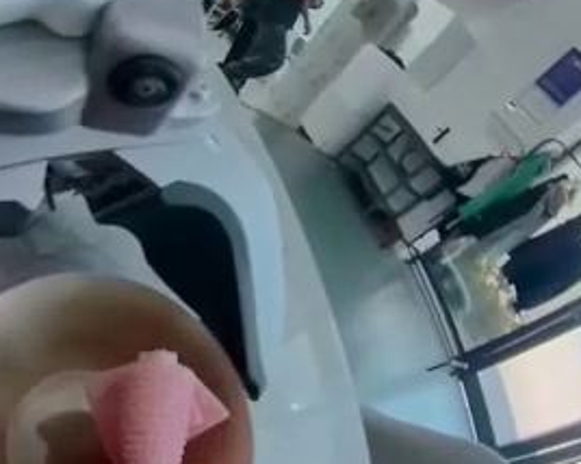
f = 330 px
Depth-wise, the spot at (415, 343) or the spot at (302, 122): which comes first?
the spot at (415, 343)
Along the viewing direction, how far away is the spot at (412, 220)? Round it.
293 cm
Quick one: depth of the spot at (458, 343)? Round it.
269 cm
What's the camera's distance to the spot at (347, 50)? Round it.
339 cm
